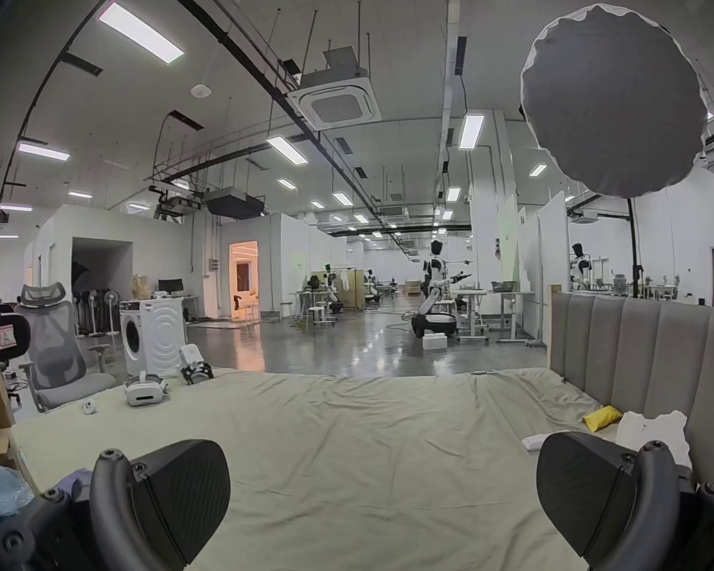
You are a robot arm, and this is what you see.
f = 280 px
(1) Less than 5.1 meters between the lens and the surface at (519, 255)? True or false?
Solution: true
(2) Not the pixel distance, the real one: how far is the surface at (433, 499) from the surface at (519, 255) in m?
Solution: My estimate is 3.87 meters.
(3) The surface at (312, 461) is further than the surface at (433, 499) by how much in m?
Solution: 0.17 meters.
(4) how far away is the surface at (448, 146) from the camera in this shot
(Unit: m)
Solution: About 6.30 meters from the camera.
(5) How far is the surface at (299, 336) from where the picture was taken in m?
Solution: It's 5.03 meters away.
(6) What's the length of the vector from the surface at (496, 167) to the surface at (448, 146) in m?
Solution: approx 1.41 meters
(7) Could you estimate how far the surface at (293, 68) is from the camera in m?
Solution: Close to 4.34 meters.
